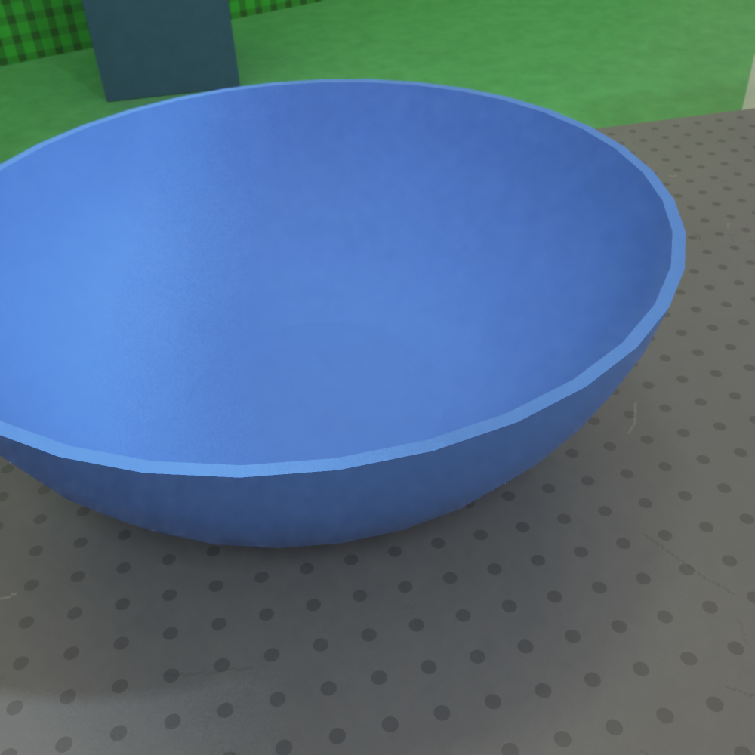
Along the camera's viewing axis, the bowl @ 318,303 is 29.6 centimetres out.
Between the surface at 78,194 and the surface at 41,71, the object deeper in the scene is the surface at 41,71.
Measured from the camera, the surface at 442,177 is 29.4 centimetres away.
